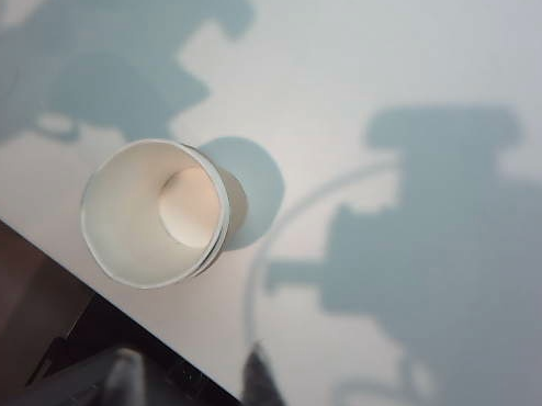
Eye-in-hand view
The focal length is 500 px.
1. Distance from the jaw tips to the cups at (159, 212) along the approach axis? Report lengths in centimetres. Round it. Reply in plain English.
Measured along the approach axis, the fingertips are short of the cups at (159, 212) by 20 cm.
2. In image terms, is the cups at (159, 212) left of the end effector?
Yes
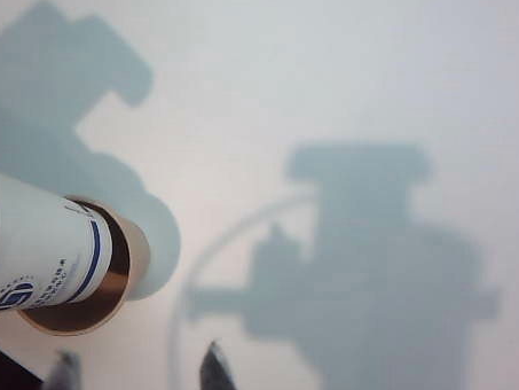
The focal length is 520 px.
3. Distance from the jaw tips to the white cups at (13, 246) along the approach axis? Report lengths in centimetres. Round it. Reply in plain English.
Measured along the approach axis, the fingertips are short of the white cups at (13, 246) by 10 cm.
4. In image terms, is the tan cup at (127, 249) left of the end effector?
Yes
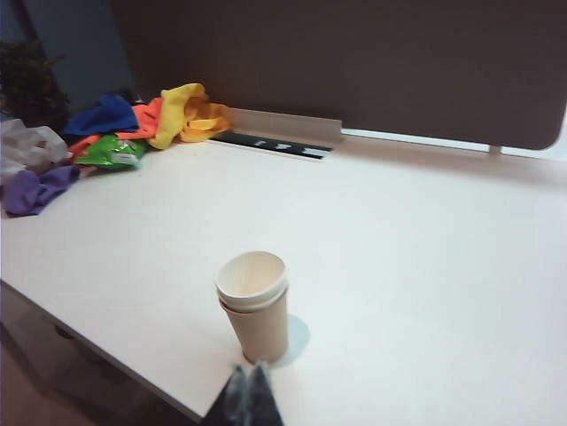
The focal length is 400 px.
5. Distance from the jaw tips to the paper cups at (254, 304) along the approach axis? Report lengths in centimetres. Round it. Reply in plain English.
Measured along the approach axis, the fingertips are short of the paper cups at (254, 304) by 23 cm.
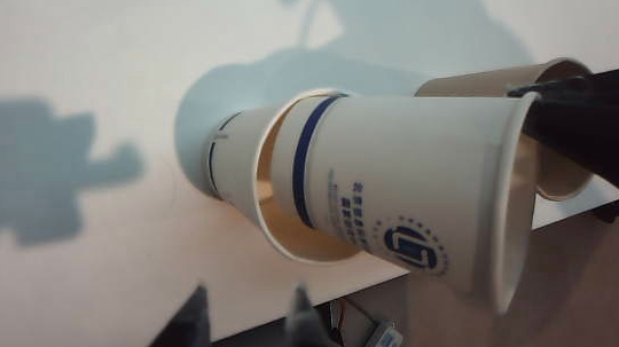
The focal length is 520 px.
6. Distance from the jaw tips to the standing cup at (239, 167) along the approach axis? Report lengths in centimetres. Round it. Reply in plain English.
Measured along the approach axis, the fingertips are short of the standing cup at (239, 167) by 12 cm.
